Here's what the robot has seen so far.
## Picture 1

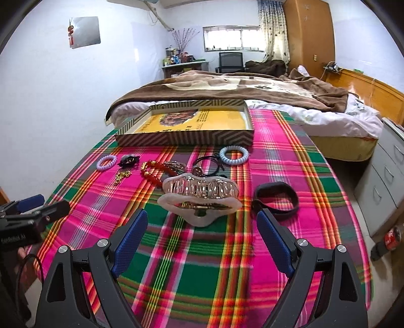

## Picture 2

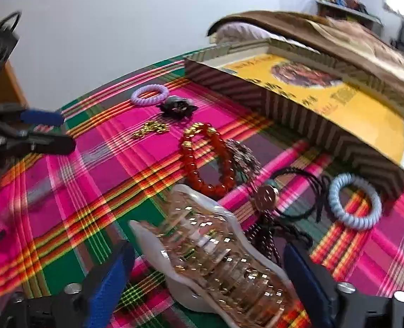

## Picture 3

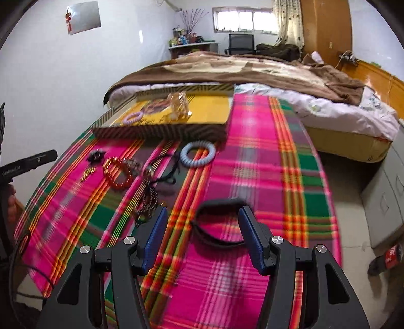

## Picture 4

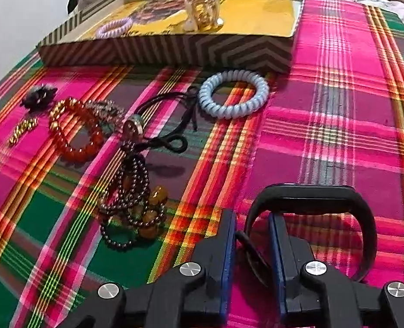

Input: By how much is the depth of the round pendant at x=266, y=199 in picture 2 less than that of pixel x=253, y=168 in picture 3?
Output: 6.5 cm
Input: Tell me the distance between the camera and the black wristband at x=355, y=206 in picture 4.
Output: 10.9 cm
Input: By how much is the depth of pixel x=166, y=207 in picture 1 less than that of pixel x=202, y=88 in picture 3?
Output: 24.6 cm
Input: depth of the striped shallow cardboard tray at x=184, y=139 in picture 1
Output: 31.3 cm
